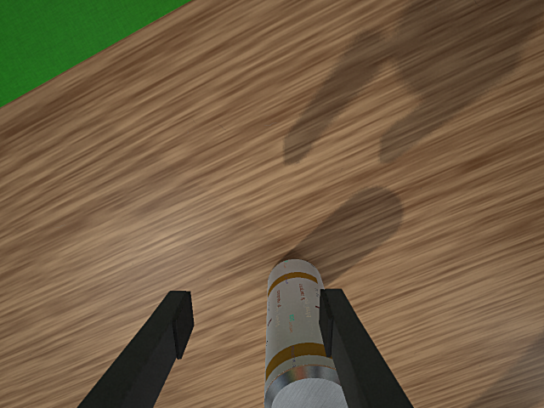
In terms of distance to the camera, between the spot at [92, 223] and the spot at [440, 29] the larger belongs to the spot at [92, 223].
From the viewpoint of this photo, the can at pixel [297, 342] is 171 mm away.
From the viewpoint of this photo, the spot at [82, 397] is 327 mm away.
The camera depth at the spot at [79, 201] is 264 mm.
